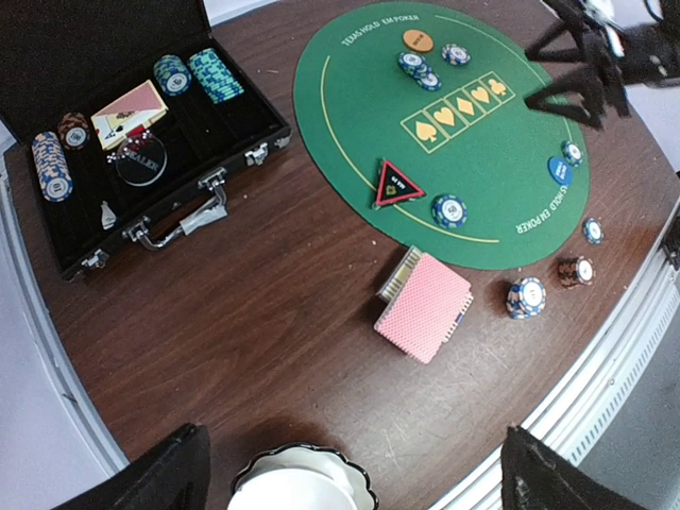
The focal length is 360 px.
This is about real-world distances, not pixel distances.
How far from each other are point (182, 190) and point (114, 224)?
0.083 m

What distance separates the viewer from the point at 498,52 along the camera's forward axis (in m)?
0.517

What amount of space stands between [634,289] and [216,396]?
0.627 m

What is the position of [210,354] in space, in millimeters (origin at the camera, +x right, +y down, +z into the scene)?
(-141, 91, 340)

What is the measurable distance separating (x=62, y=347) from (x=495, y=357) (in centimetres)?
50.4

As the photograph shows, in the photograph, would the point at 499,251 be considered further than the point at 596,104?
Yes

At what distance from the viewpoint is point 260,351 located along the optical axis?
350 millimetres

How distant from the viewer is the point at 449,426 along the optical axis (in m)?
0.364

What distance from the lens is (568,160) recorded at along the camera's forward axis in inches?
18.98

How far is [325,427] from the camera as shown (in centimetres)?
34.3

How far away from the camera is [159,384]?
0.323m

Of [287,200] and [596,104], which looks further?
[287,200]

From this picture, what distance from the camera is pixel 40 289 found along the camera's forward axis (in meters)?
0.314

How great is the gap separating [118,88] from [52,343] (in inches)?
12.70

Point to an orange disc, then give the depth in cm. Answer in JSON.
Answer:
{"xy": [419, 39], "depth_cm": 48.1}

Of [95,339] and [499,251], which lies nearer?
[95,339]

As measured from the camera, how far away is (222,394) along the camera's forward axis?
13.10 inches

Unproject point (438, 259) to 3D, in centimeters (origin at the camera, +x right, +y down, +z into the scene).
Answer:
(9.3, -0.6, 36.6)
